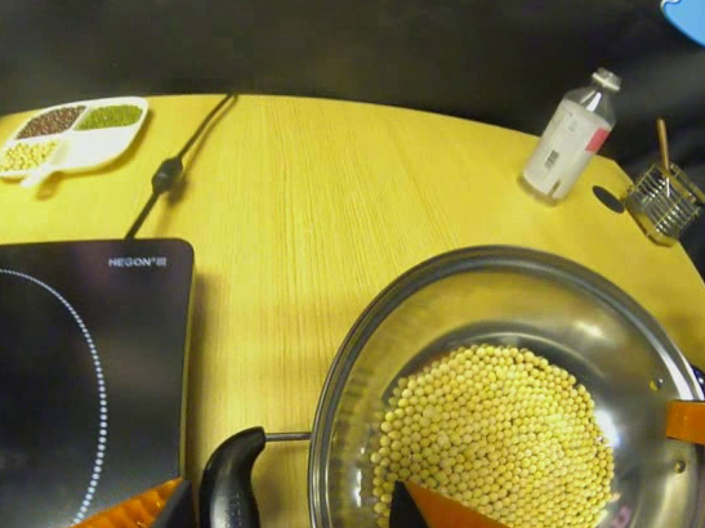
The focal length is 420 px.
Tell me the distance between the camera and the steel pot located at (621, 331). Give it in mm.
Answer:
221
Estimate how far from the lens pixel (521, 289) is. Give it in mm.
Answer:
229
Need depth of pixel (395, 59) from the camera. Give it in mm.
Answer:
434
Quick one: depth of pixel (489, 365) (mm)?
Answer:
237
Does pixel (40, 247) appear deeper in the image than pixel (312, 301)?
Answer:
No
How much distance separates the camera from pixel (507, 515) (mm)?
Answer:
179
